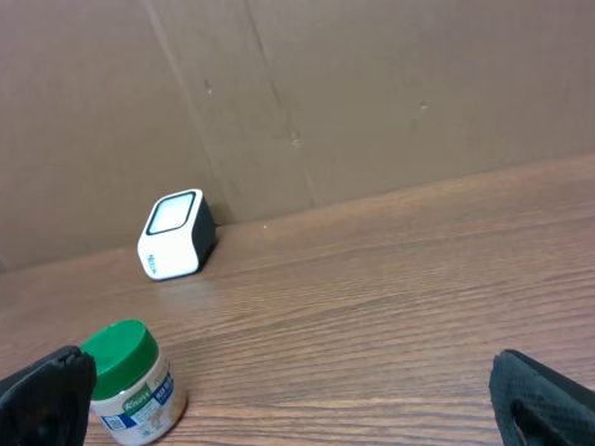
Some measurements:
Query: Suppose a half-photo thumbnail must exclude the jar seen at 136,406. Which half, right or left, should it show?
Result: Right.
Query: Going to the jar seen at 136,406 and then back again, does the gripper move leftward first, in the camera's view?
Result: Yes.
